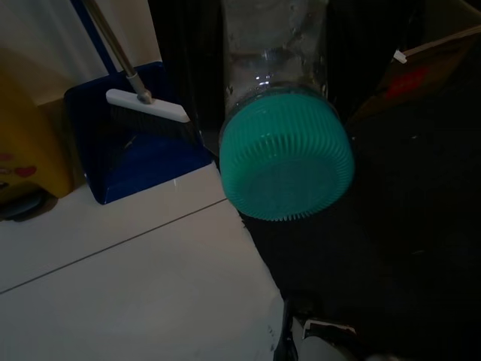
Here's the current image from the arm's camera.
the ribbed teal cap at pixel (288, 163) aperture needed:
2.9 cm
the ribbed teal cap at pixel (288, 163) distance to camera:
6.1 cm
